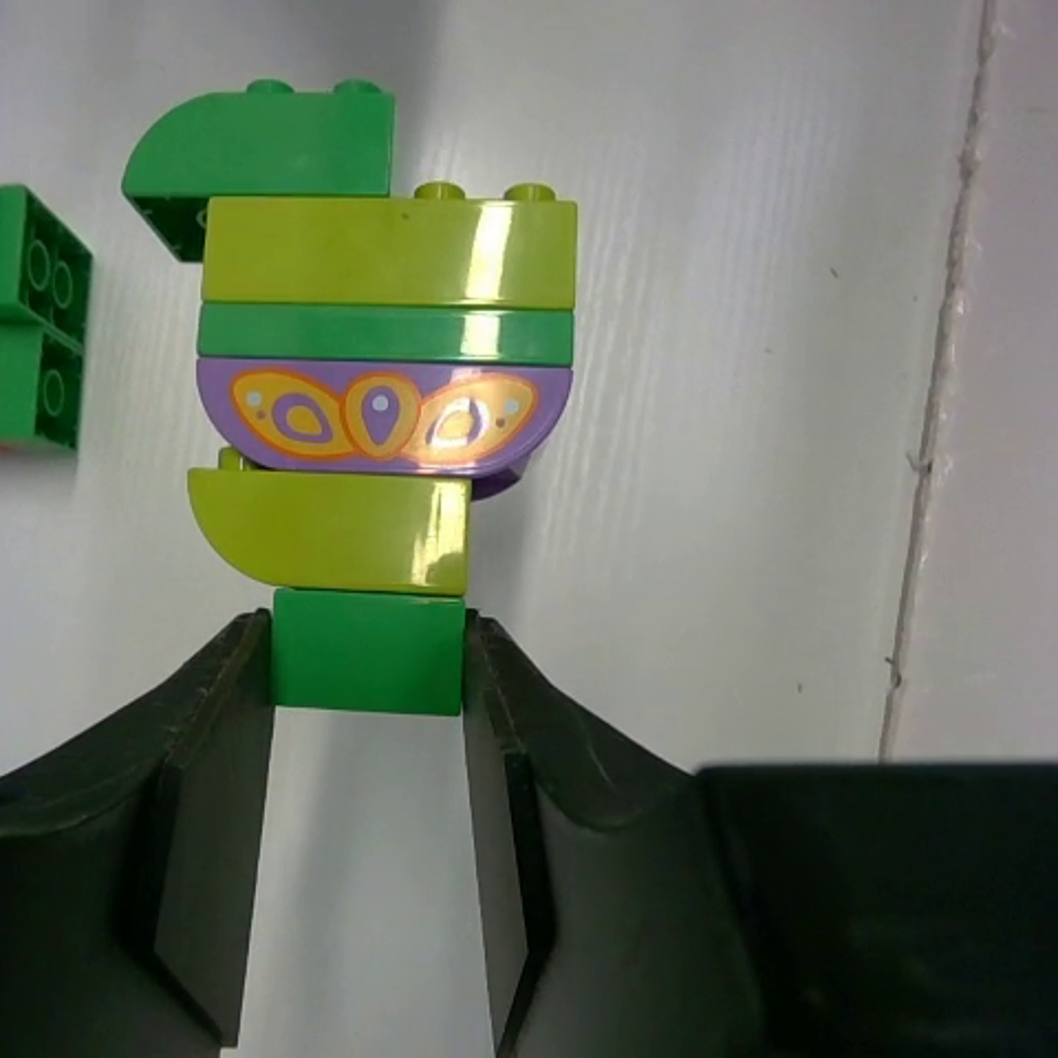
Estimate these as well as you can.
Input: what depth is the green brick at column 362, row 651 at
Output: 0.138m
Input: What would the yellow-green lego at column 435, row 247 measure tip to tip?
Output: 0.062m
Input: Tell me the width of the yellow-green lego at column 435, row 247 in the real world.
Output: 0.018m
